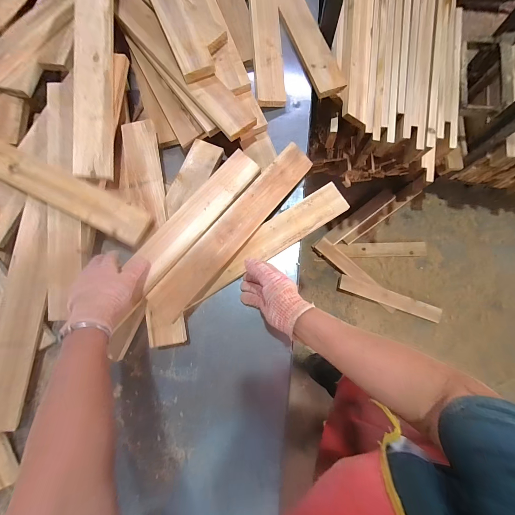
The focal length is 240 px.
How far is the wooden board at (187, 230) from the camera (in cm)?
48.1
